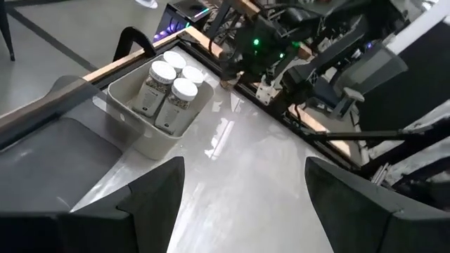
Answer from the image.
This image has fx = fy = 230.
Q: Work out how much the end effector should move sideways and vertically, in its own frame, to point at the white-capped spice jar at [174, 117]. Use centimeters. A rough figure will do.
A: left: 11 cm and down: 7 cm
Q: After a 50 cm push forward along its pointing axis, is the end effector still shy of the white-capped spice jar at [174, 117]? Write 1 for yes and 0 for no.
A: 0
